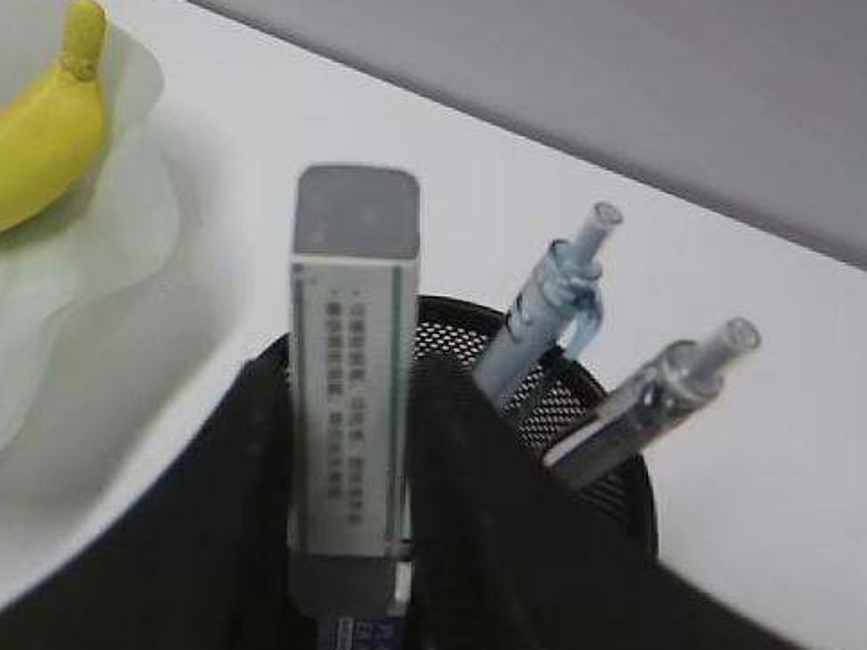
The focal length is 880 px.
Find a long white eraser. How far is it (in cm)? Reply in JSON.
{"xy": [352, 277], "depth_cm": 10.6}
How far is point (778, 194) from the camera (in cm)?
30.3
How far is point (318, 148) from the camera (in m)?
0.334
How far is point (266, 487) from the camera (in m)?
0.096
